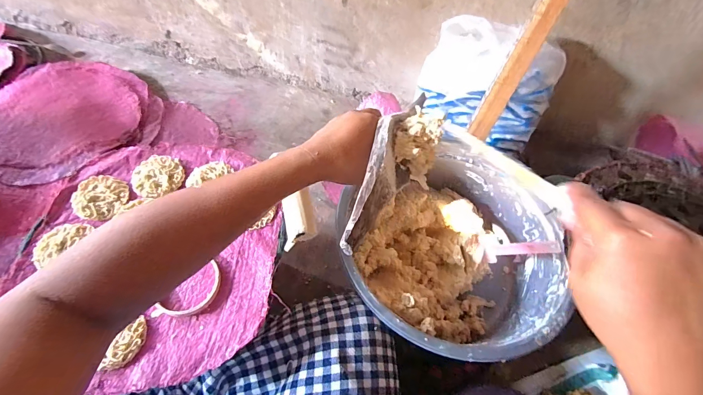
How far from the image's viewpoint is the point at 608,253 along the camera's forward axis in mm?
192

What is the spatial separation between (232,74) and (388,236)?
0.71m

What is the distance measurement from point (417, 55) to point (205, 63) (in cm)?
64.6

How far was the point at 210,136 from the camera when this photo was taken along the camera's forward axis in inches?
35.12

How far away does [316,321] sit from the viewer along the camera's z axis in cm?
48.5

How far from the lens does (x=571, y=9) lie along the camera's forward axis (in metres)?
0.67

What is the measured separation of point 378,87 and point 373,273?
1.764 ft

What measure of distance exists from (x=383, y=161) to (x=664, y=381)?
0.22 meters

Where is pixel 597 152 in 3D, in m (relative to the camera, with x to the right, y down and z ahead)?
(0.654, -0.119, 0.890)

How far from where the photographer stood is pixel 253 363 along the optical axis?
0.48m

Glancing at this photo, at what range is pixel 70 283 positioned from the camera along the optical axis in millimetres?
226

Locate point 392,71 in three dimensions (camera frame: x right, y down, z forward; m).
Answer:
(0.107, -0.328, 0.873)

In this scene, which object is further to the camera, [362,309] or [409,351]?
[409,351]

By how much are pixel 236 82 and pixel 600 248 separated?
109.2cm

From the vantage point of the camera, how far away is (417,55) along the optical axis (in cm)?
81.9

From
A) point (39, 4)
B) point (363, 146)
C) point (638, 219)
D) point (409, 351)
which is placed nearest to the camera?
point (638, 219)

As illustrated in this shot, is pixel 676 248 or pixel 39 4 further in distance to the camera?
pixel 39 4

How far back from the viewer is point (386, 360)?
1.541ft

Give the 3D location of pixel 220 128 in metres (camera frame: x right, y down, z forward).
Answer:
(-0.365, -0.192, 0.930)

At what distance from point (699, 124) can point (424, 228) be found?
0.70 meters

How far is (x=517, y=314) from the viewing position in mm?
618

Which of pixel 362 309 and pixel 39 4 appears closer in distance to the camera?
pixel 362 309

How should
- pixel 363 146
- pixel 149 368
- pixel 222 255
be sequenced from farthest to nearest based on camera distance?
pixel 222 255 → pixel 149 368 → pixel 363 146
